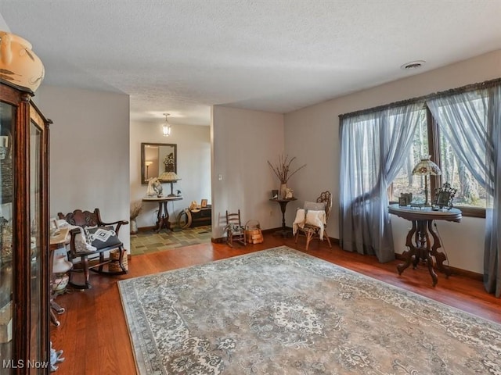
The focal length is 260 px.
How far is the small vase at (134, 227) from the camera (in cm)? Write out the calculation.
Endpoints: (133, 219), (134, 234)
Actual size: about 32.0 cm
Size in pixels = sqrt((134 - 133)^2 + (234 - 219)^2) = 15 px
Distance from the camera = focal length * actual size / size in pixels = 260 * 32.0 / 15 = 554.7 cm
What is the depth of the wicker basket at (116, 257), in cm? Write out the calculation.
Endpoints: (118, 249), (118, 272)
Actual size: about 29.5 cm
Size in pixels = 272 - 249 = 23 px
Distance from the camera = focal length * actual size / size in pixels = 260 * 29.5 / 23 = 333.5 cm
